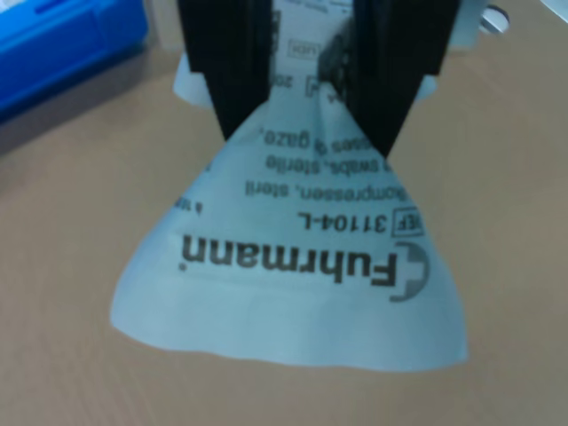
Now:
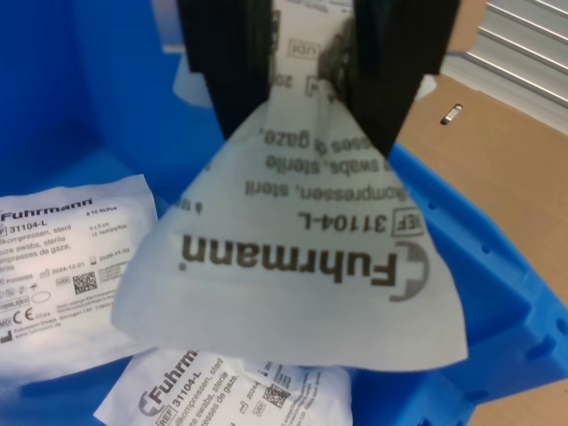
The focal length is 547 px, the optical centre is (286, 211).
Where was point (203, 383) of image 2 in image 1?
out of view
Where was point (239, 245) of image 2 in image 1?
moved
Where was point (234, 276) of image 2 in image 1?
moved
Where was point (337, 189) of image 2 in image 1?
moved
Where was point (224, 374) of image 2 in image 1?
out of view
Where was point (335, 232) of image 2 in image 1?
moved
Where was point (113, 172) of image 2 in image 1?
out of view
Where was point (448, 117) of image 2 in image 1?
out of view
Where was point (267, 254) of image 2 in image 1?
moved
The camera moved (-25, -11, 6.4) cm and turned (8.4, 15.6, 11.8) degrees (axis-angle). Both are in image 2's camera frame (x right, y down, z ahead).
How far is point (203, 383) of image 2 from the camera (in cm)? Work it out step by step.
In image 1: out of view, so can't triangulate
Depth by eye ≈ 20.4 cm
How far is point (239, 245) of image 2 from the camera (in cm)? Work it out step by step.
In image 1: it moved, so can't triangulate
Depth by eye ≈ 9.5 cm
